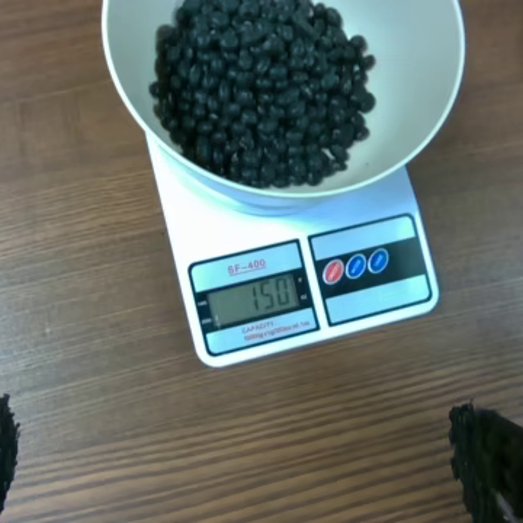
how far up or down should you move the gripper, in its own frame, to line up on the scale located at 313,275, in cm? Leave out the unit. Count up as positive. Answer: -5.8
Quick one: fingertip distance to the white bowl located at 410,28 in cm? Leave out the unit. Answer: 24.2
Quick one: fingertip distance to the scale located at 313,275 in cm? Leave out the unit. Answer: 19.1
